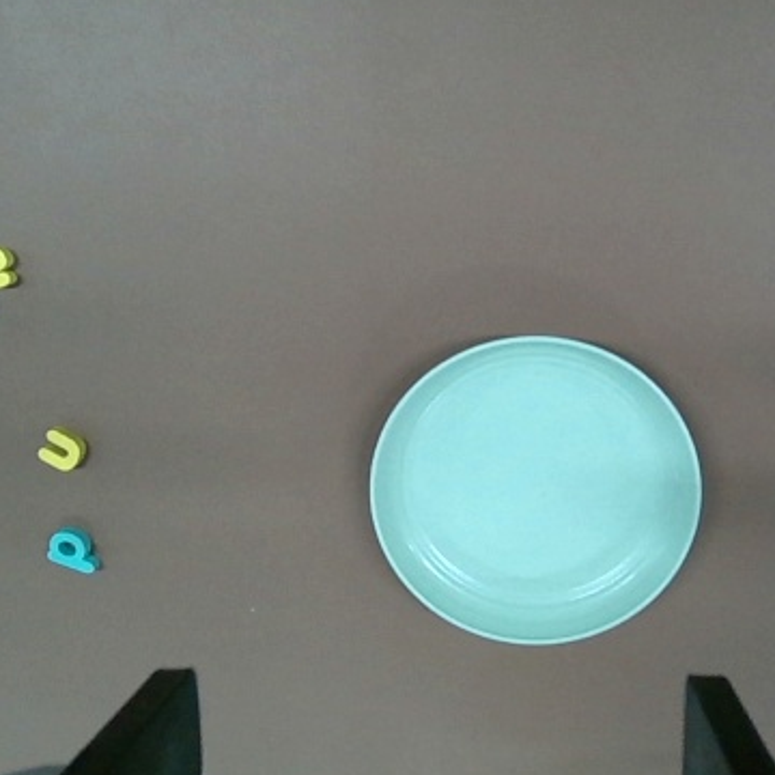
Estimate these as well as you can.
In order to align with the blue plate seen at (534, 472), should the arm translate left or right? right
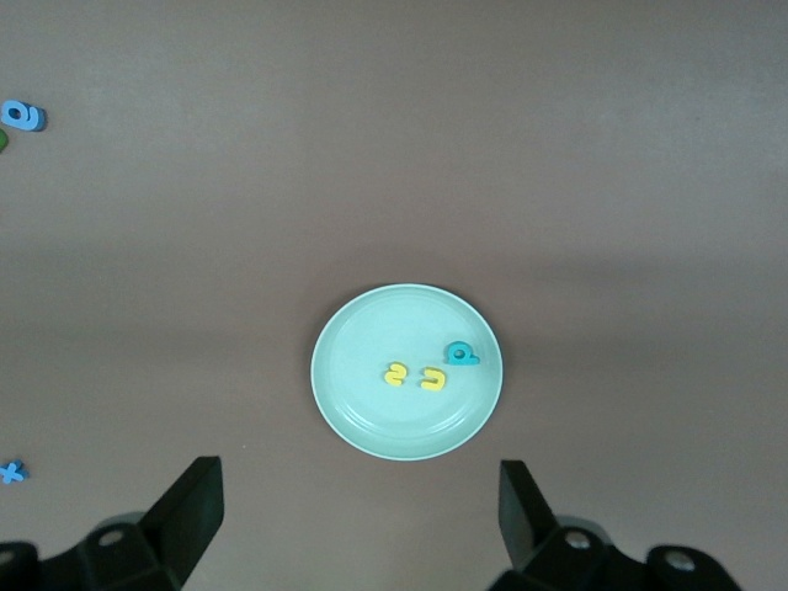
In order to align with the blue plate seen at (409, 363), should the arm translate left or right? right
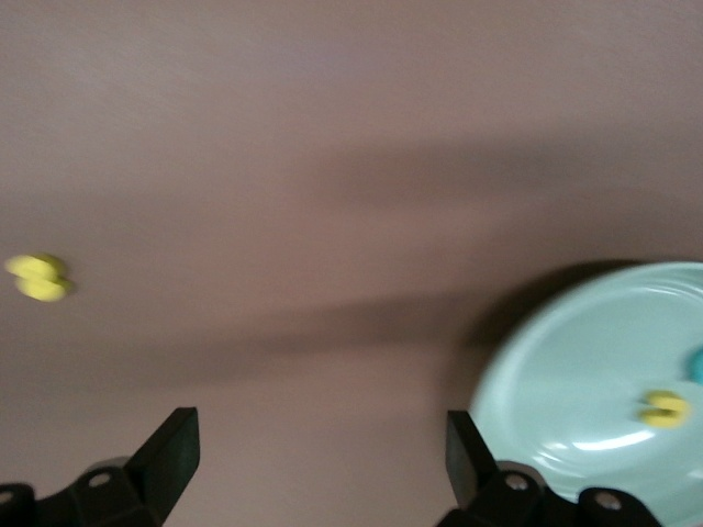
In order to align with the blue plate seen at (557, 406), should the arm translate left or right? right
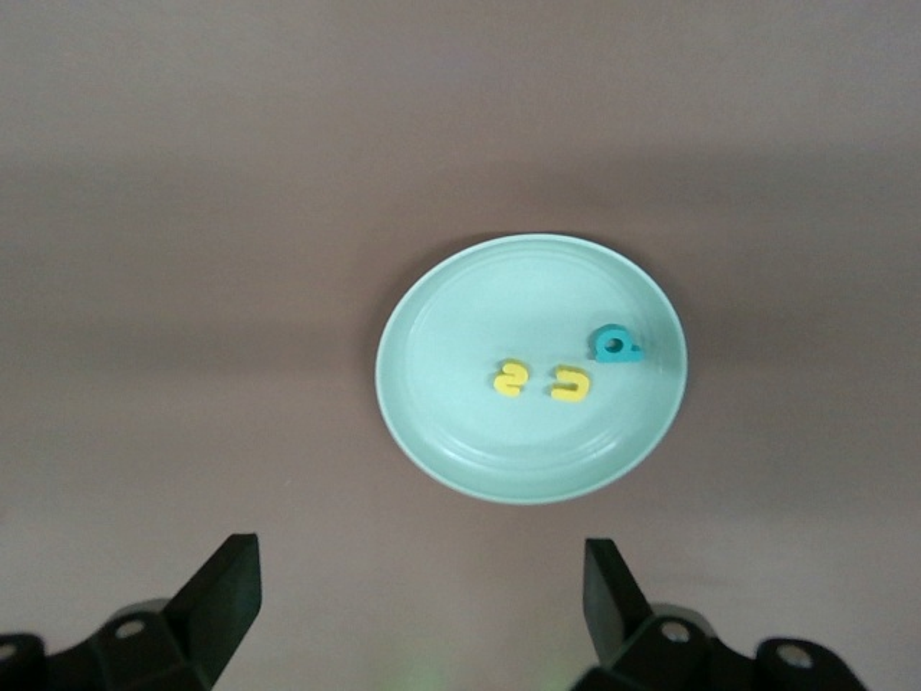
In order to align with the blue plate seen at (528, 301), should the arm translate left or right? right
